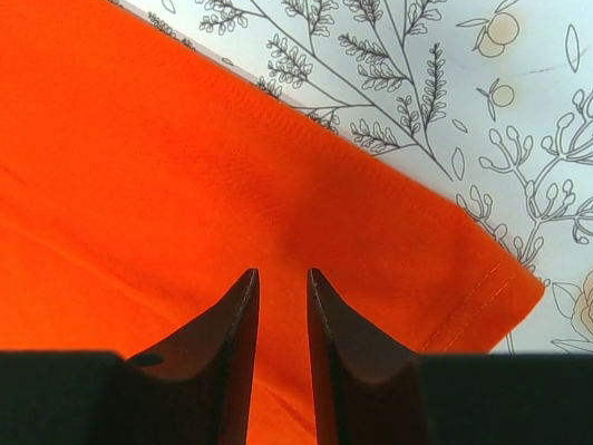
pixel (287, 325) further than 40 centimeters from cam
No.
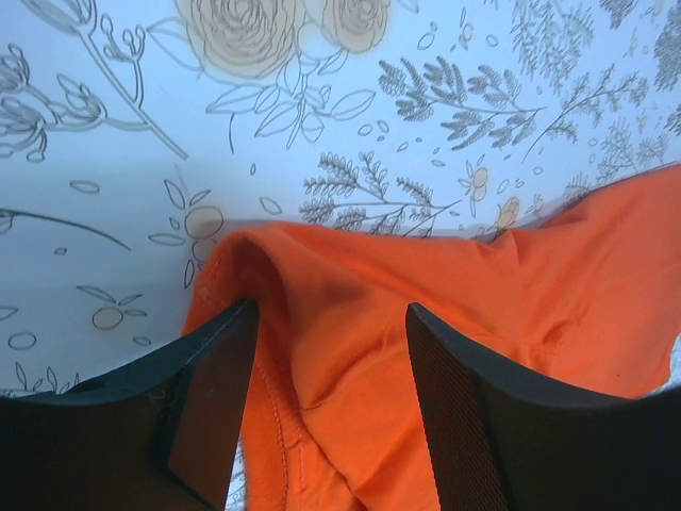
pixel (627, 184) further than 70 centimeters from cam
No.
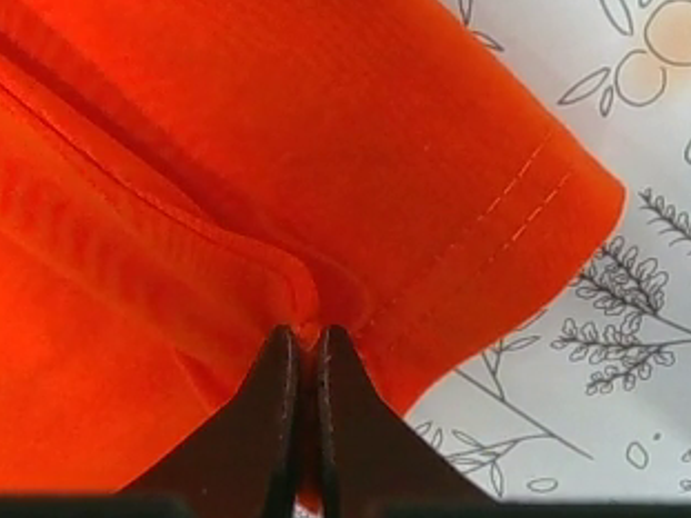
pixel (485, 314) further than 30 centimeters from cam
No.
